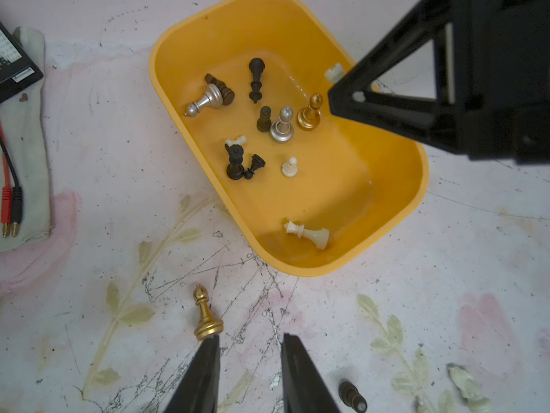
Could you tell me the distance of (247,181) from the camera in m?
0.264

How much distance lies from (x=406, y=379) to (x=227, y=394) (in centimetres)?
15.5

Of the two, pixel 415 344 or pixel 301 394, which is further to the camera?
pixel 415 344

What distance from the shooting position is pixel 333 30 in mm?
337

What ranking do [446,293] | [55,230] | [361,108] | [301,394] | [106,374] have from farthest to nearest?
[446,293] → [55,230] → [106,374] → [361,108] → [301,394]

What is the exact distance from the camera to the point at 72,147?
254 millimetres

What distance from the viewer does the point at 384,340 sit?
24.4 centimetres

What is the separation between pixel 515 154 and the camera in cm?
9.3

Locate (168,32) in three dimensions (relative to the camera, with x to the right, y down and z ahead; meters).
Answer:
(-0.097, -0.148, 0.226)

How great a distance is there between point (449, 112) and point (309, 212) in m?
0.160

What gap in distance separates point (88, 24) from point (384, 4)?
381mm

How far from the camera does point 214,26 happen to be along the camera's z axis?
0.251 metres

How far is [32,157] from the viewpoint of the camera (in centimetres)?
23.8

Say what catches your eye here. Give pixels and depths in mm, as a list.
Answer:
- storage box [366, 181]: 280 mm
- gold bishop [206, 316]: 216 mm

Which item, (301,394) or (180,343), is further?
(180,343)

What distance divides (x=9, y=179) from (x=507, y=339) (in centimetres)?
49.3

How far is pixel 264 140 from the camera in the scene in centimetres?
27.9

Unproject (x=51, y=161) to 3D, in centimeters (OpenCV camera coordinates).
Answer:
(-23.1, -4.4, 24.6)
